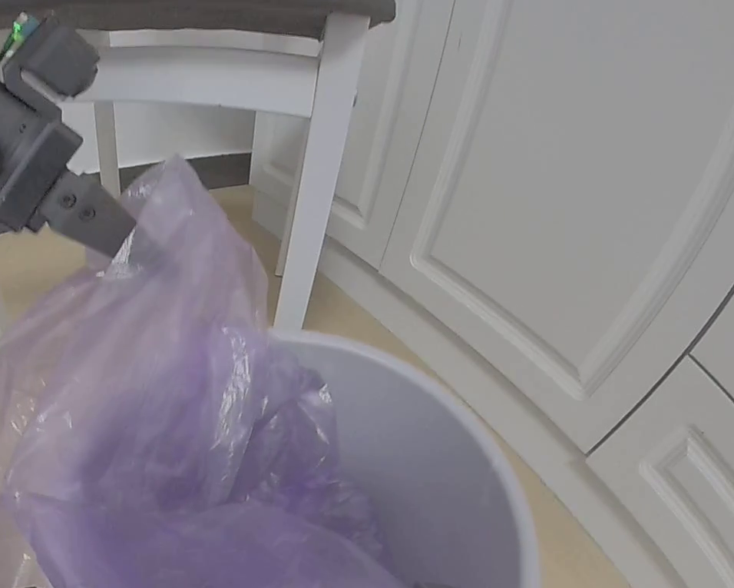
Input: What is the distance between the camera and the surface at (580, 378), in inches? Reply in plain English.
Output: Maybe 18.8 inches.
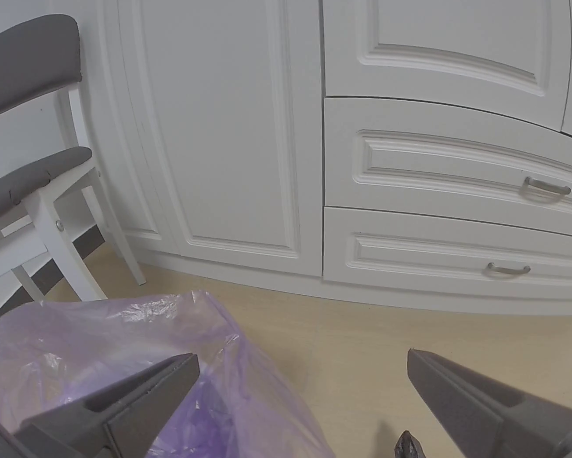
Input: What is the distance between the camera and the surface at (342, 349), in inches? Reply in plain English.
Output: Maybe 17.0 inches.
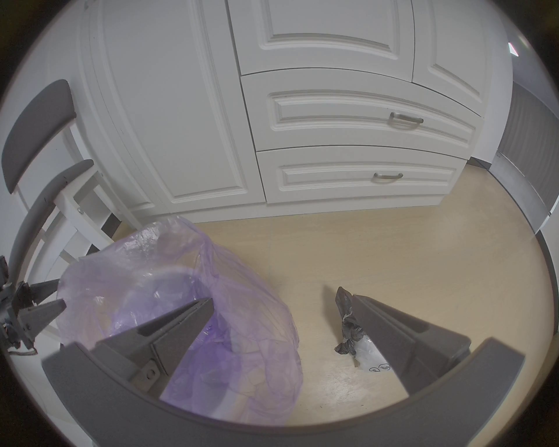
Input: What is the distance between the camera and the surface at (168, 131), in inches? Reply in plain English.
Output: Maybe 11.8 inches.
